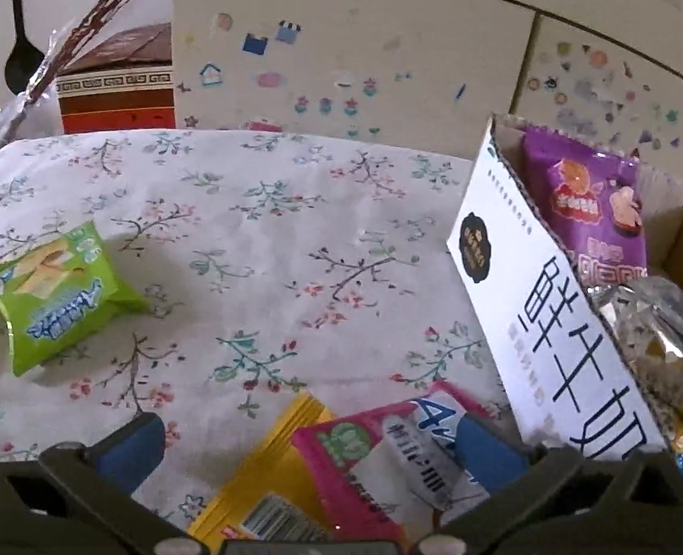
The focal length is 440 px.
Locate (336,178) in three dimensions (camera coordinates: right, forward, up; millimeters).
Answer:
(-3, 290, 65)

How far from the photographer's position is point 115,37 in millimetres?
563

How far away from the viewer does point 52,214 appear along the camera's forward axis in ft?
0.767

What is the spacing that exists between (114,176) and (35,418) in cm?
18.5

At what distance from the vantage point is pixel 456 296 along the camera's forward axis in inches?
8.70

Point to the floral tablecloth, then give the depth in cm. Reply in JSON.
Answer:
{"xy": [255, 220], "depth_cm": 24.5}

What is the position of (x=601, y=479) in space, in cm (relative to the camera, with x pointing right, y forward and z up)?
(5.1, 7.0, -3.8)

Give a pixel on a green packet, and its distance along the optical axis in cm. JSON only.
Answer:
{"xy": [66, 302], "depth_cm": 16.4}

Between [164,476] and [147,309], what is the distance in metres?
0.081

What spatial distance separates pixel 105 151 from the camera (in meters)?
0.292

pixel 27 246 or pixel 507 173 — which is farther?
pixel 27 246

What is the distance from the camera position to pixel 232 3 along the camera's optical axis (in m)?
0.264

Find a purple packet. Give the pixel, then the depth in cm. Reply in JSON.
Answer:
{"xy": [587, 208], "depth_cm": 19.8}

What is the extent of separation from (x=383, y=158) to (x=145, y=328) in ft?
0.681

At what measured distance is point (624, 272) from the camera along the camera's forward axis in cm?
19.5

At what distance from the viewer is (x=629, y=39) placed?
262 mm

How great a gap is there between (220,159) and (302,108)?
0.075m

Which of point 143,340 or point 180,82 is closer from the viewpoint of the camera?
point 143,340

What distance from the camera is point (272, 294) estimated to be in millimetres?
204

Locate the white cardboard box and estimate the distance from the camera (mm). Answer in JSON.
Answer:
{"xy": [545, 293], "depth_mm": 151}

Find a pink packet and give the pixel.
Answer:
[364,479]

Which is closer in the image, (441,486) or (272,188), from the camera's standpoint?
(441,486)
